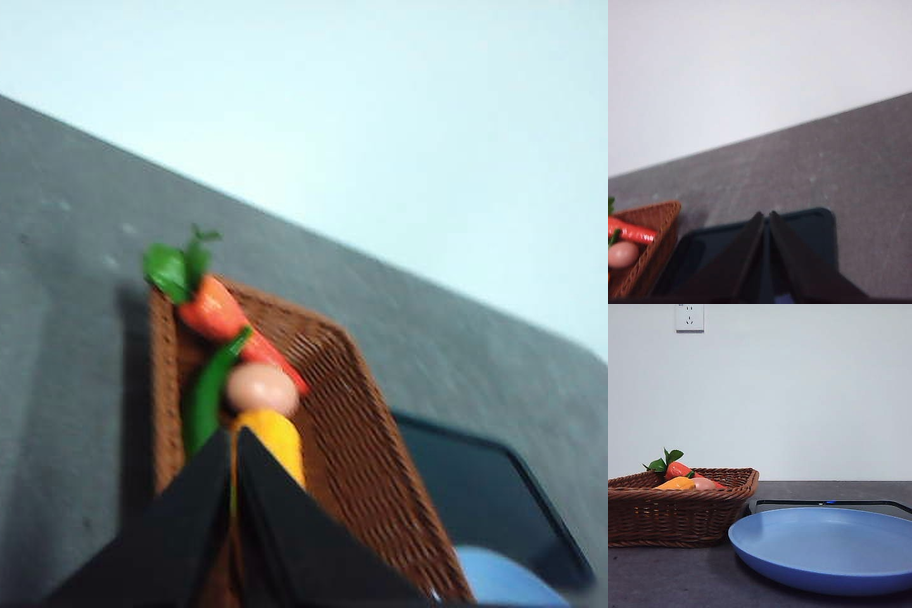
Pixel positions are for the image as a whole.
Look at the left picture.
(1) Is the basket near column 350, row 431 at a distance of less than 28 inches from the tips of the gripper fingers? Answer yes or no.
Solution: Yes
